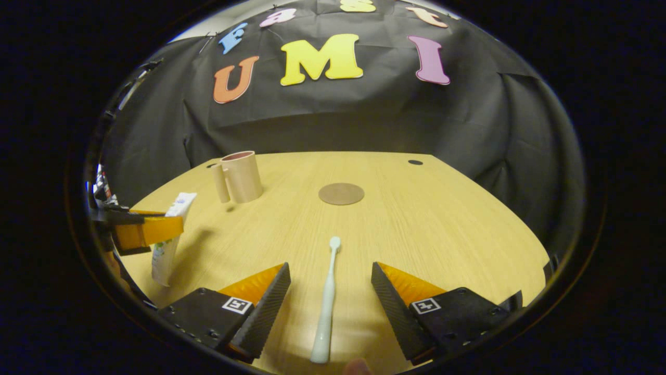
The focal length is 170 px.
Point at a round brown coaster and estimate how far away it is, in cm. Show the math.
Position in the image: (341, 194)
Edge pixels: (318, 194), (364, 194)
Apparent size = 364 − 318 = 46 px
Real size ≈ 8.8 cm
Depth = focal length × real size ÷ apparent size = 170 × 8.8 ÷ 46 = 32.5 cm
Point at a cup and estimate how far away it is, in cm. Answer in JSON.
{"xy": [239, 177], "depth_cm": 26.5}
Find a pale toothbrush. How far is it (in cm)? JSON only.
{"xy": [327, 302], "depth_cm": 12.0}
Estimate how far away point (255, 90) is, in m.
0.569
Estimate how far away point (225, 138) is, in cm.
67.7
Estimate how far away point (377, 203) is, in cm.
28.6
